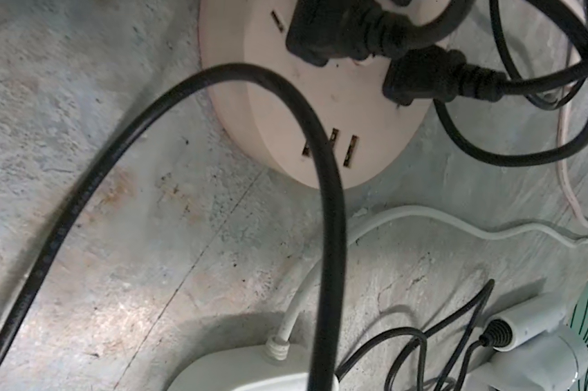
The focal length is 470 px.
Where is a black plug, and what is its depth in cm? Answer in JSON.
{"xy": [430, 74], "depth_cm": 17.6}
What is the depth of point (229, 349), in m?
0.226
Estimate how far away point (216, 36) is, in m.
0.151
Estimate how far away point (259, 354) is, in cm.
22.8
